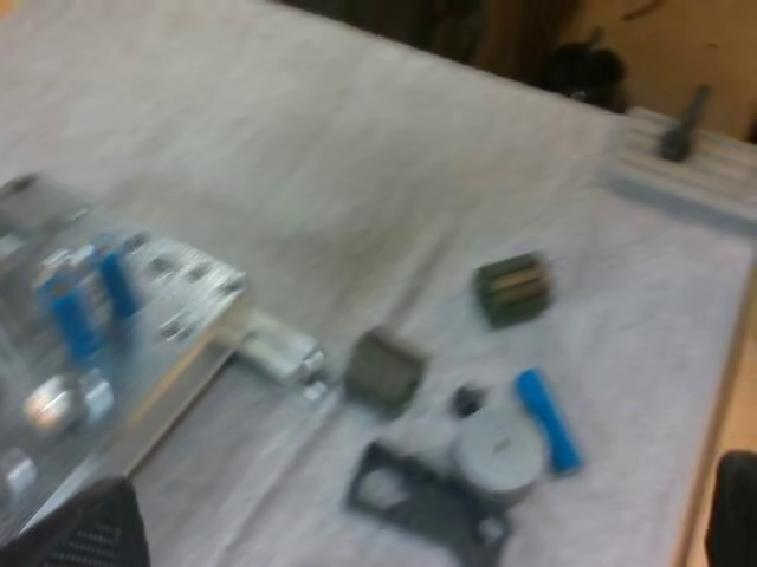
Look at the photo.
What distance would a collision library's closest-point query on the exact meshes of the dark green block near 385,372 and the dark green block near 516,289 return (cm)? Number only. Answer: 6.1
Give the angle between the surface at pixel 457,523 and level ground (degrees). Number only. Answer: 8
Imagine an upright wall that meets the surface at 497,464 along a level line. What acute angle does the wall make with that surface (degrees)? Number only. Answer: 86
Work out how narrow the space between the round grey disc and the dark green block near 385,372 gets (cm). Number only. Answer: 3.2
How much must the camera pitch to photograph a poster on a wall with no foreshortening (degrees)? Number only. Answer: 52
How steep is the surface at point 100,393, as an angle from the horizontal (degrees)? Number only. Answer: 4
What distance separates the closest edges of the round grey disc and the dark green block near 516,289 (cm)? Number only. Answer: 6.8
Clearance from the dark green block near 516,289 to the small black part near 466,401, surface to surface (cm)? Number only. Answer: 4.7
